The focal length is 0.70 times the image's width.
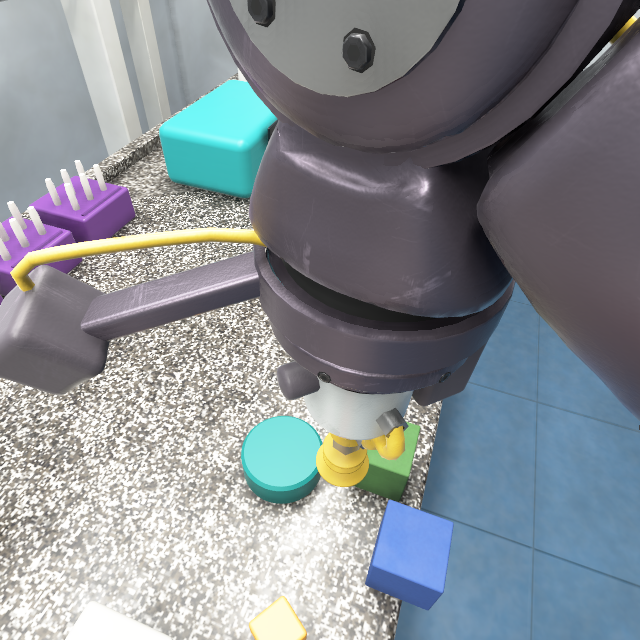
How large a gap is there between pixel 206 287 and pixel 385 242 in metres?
0.052

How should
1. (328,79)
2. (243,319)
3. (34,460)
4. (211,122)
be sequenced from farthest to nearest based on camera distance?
(211,122), (243,319), (34,460), (328,79)

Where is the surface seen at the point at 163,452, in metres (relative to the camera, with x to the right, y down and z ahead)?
(-0.261, 0.221, 0.758)

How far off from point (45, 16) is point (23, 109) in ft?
1.654

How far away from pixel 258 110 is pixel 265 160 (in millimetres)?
1378

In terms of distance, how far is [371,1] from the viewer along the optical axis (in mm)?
55

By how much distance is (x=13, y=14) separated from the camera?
2.262 metres

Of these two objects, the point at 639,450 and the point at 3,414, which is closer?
the point at 3,414

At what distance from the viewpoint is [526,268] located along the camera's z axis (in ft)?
0.221

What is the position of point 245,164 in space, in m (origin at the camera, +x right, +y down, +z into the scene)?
(-0.202, -0.421, 1.228)

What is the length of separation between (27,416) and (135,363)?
0.197 metres

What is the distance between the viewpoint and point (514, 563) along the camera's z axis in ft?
4.685

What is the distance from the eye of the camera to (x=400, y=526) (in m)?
0.599

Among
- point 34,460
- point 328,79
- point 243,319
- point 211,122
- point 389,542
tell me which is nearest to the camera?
point 328,79

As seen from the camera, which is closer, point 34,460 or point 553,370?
point 34,460

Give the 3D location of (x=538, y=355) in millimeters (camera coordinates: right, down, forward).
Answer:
(983, 160, 2041)

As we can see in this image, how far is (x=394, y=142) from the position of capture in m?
0.069

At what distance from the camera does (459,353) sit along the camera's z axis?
0.107m

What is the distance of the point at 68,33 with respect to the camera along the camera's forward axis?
2575 millimetres

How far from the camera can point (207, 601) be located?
609mm

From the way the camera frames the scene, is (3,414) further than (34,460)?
Yes

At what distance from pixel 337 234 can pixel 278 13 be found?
0.037 meters

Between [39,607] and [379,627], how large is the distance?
44.8cm
